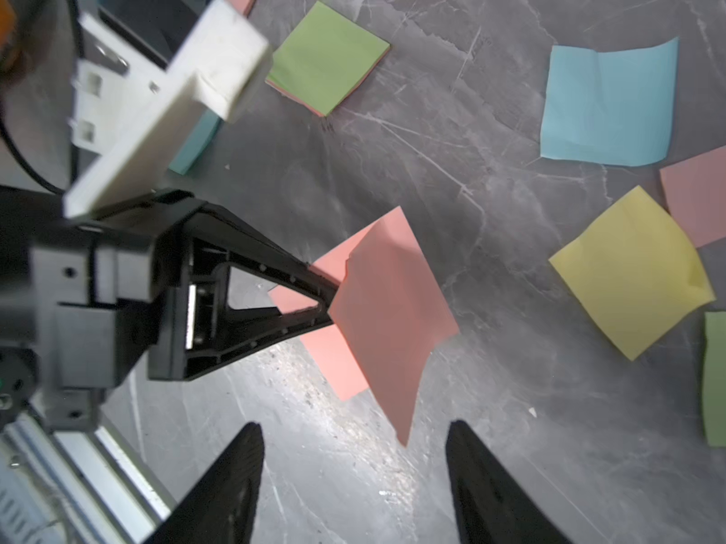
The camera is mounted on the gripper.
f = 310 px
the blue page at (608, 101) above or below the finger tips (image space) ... above
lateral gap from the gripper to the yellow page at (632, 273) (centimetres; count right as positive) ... 18.1
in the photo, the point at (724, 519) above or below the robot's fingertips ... below
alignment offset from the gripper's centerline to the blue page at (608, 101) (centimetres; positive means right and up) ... 17.6, 8.9
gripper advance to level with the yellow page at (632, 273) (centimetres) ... 10.9
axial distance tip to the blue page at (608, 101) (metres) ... 0.168
